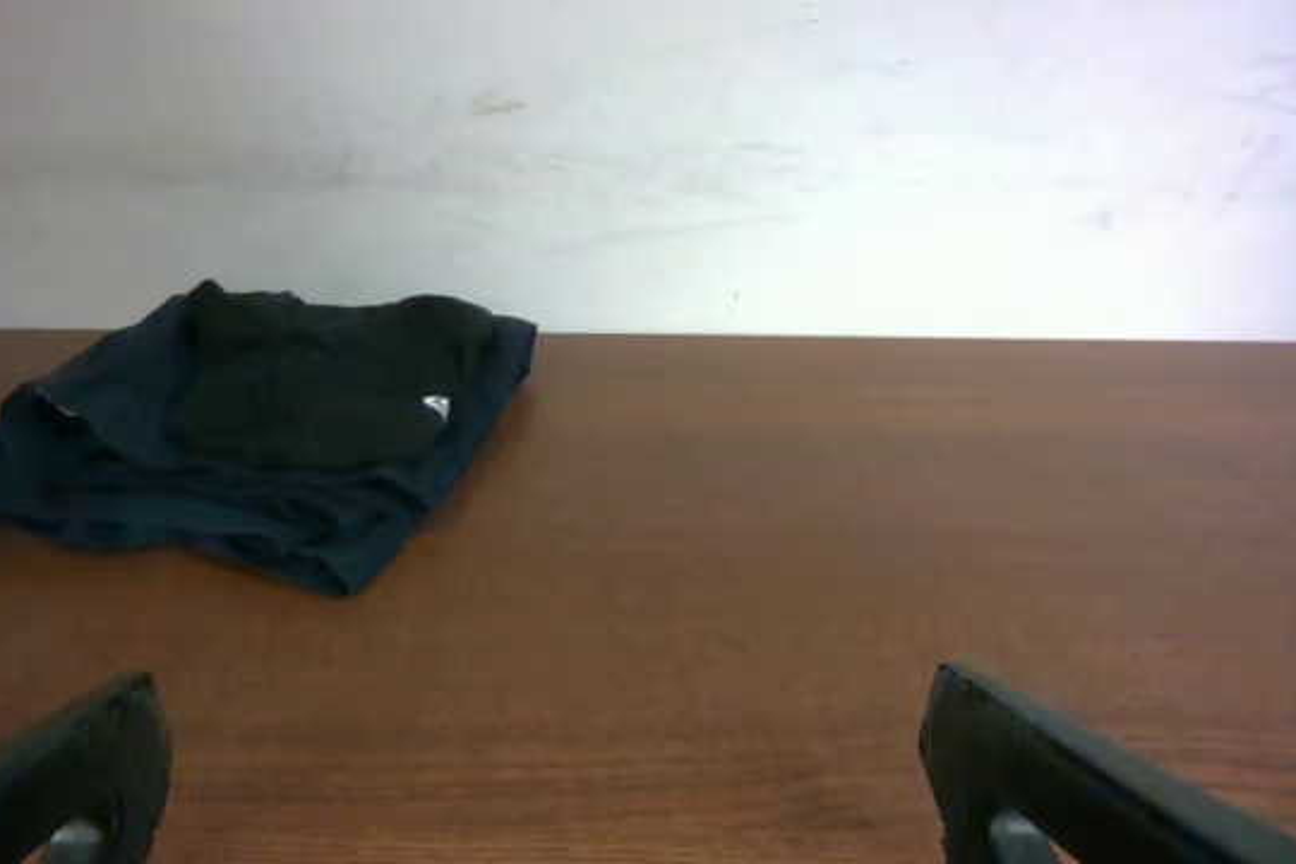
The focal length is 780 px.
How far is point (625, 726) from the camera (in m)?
0.299
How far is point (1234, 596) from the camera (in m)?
0.362
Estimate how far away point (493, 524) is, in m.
0.408
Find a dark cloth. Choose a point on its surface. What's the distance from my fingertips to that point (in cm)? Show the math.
Where the fingertips would meet: at (544, 709), depth ≈ 9.5 cm
Dark cloth: at (318, 380), depth ≈ 43.4 cm
Ahead = object depth − fingertip depth = 43.4 − 9.5 = 33.9 cm
Right of the fingertips ≈ -13.0 cm
Down from the fingertips ≈ -6.4 cm
Total distance = √(ahead² + right² + down²) = √(33.9² + (-13.0)² + (-6.4)²) = 36.9 cm
